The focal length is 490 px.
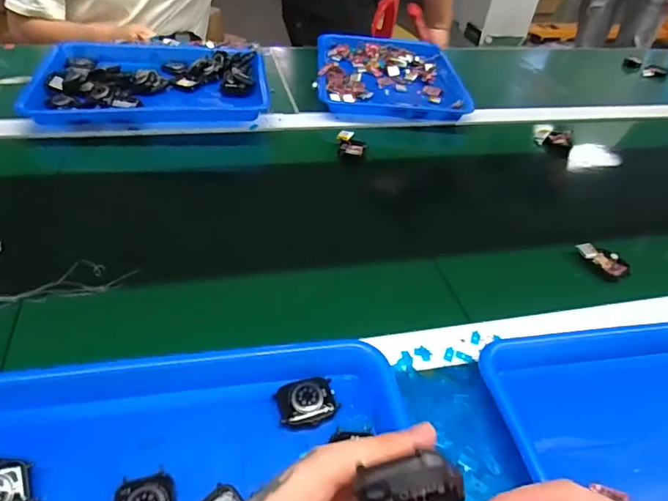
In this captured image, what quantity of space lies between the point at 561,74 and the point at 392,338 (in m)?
1.96

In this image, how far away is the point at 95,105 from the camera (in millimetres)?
665

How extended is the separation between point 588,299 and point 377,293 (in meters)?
0.25

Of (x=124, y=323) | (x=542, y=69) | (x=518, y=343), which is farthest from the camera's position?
(x=542, y=69)

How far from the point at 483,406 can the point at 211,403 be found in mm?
223

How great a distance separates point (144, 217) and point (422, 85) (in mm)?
531

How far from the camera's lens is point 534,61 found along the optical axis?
2122mm

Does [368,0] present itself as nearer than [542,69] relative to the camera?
Yes

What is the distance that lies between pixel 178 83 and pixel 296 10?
64.3 centimetres

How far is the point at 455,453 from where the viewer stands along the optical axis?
38.2 cm

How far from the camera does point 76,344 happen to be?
450 millimetres

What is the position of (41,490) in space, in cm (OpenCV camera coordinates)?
(-19.3, 15.8, 32.4)

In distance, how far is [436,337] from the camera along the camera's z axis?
464mm

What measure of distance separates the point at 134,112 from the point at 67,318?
0.34 m

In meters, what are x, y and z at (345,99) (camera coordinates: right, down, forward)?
(0.018, -0.243, 0.796)

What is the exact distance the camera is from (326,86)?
0.80m

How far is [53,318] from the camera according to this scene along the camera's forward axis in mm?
442

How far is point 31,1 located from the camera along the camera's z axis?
37.33 inches

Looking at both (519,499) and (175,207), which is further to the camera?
(175,207)

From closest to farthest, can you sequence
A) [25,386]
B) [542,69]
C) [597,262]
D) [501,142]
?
[25,386]
[597,262]
[501,142]
[542,69]

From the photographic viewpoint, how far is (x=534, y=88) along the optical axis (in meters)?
2.17

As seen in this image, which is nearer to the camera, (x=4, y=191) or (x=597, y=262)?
(x=597, y=262)

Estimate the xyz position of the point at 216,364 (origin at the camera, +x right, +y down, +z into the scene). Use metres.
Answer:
(-0.093, 0.090, 0.390)
